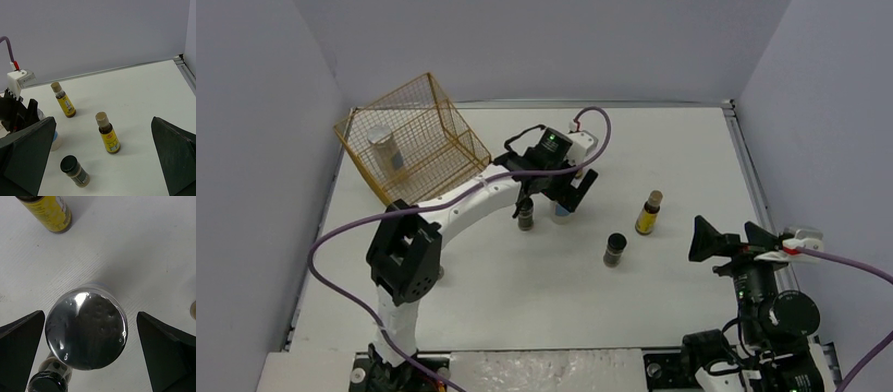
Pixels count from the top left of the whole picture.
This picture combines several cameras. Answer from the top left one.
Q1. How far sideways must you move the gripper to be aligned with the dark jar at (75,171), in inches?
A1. It's 2.4 in to the left.

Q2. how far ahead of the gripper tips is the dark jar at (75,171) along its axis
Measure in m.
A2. The dark jar at (75,171): 0.029 m.

